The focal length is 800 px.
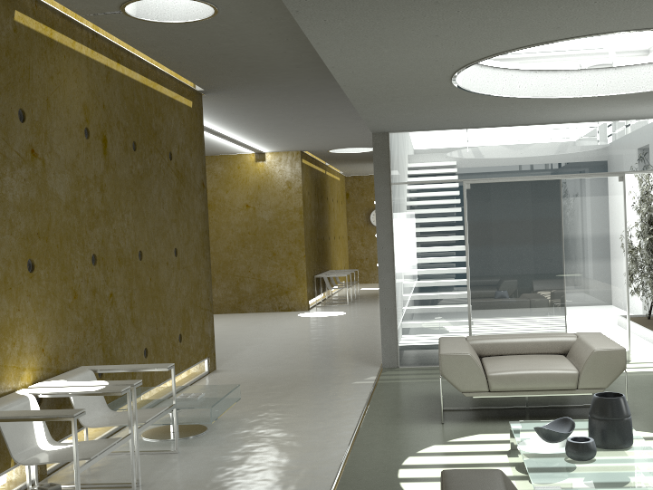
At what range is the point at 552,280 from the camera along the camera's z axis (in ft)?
29.2

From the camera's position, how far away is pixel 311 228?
57.3 feet

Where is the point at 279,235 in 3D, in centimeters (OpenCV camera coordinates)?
(-96, -20, 1663)

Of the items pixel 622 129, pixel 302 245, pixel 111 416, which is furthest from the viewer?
pixel 302 245

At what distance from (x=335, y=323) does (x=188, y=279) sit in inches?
216

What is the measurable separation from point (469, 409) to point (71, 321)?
334 cm

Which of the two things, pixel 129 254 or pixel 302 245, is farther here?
pixel 302 245

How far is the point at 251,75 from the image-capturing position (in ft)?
28.5

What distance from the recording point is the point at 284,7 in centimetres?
615

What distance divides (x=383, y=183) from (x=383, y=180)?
0.03m

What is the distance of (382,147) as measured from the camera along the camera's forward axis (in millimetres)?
9176

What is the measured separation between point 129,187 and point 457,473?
16.0ft

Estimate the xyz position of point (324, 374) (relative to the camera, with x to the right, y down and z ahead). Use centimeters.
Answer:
(-2, 145, 899)

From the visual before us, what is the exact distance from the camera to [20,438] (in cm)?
475

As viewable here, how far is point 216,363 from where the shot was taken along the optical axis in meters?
10.2

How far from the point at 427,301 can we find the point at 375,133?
2.01 m

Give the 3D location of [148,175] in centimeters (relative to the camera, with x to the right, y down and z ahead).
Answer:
(-169, -66, 777)

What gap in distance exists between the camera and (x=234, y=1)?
5.95 metres

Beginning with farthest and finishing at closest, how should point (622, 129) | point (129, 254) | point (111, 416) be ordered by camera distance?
point (622, 129)
point (129, 254)
point (111, 416)

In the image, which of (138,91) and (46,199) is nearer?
(46,199)

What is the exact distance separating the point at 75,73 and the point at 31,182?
1176 millimetres

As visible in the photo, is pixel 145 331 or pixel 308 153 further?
pixel 308 153

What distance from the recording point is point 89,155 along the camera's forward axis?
649 centimetres
